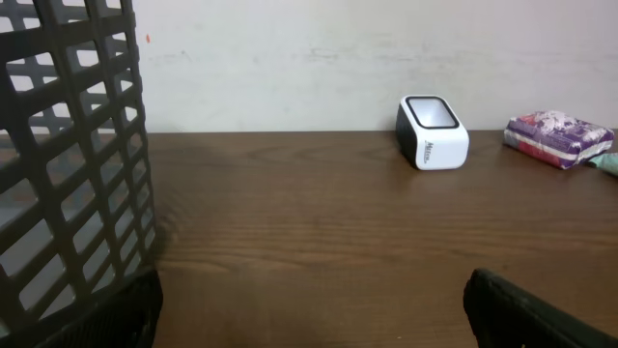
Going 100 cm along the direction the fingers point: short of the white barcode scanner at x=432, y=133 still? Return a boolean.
false
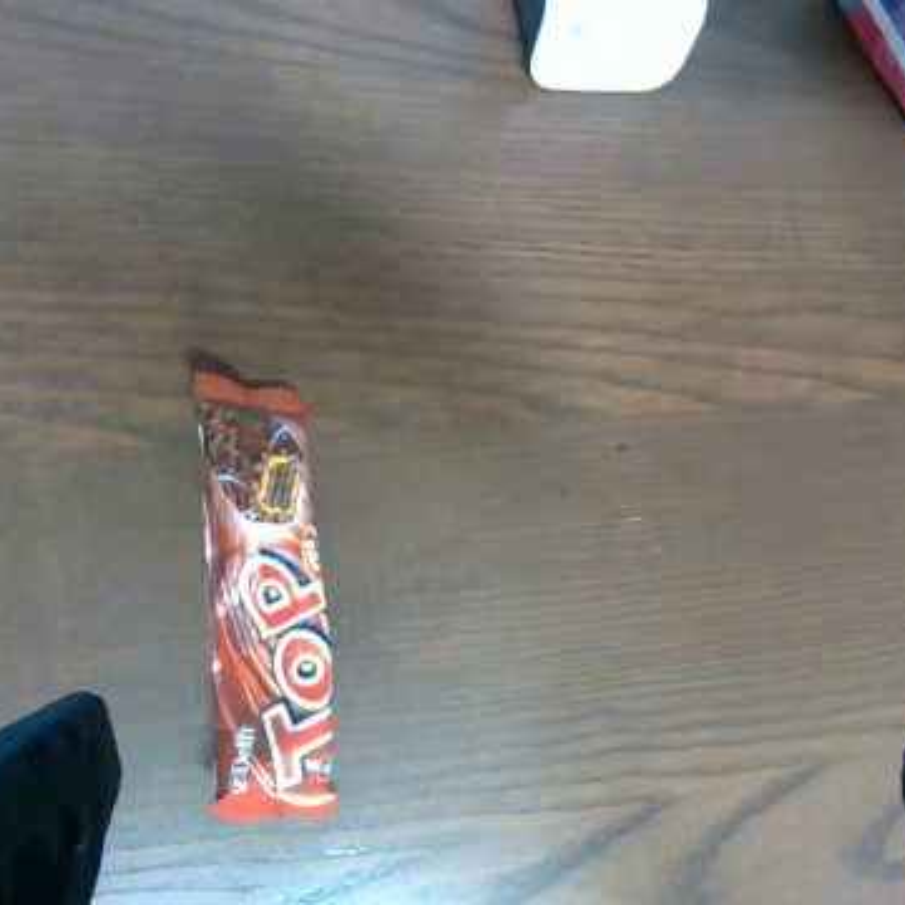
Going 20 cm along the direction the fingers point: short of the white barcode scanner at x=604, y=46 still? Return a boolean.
true
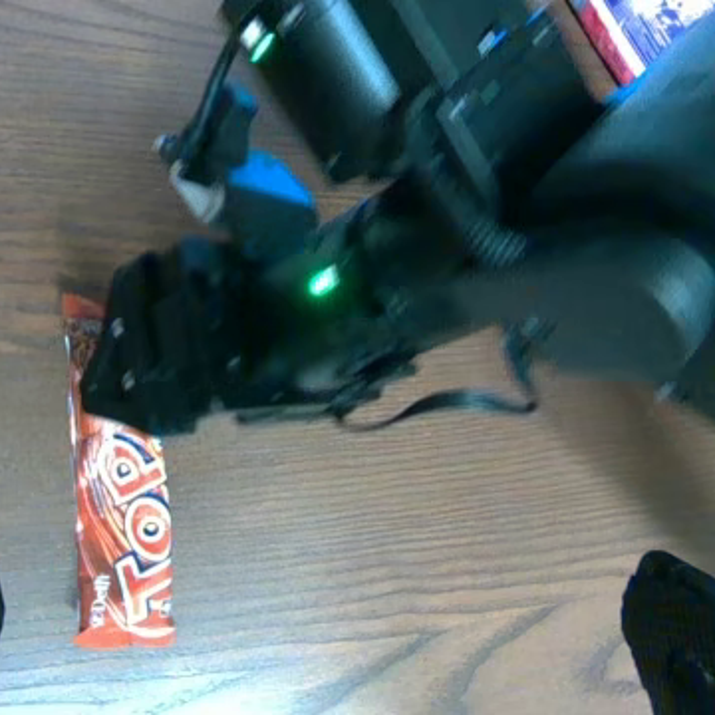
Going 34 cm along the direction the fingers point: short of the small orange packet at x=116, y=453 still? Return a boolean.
false
